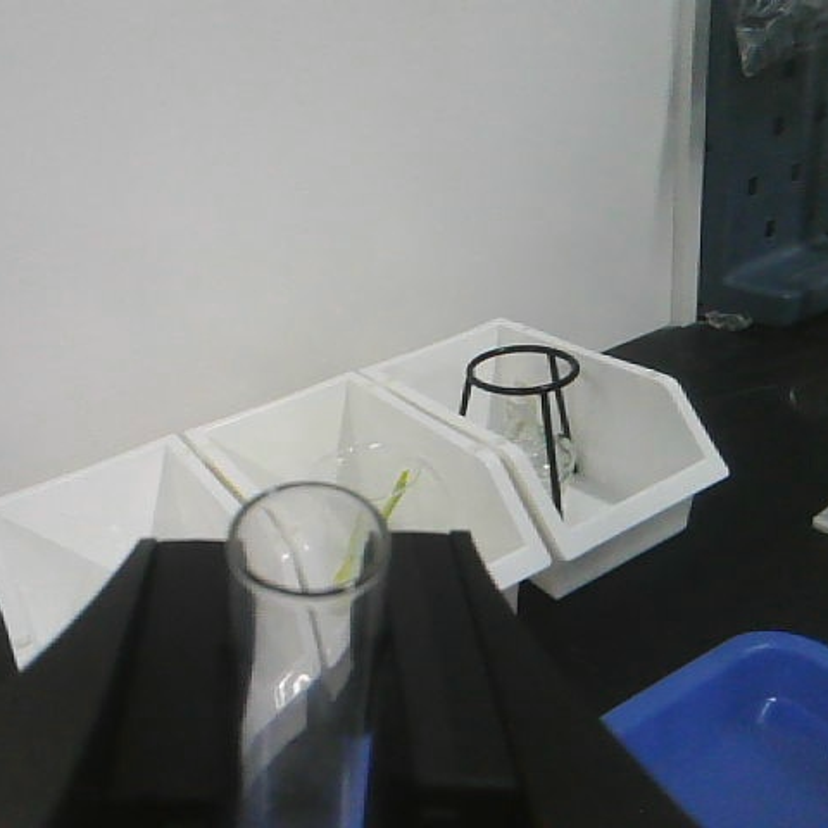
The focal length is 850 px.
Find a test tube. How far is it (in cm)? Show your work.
Location: (307, 647)
Edges: (240, 654), (375, 654)
Apparent span = 375 - 240 = 135 px
Actual span ~ 1.5 cm
Distance = focal length * actual span / apparent span = 850 * 1.5 / 135 = 9.4 cm
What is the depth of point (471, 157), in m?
0.78
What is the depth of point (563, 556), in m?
0.55
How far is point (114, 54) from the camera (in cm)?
60.6
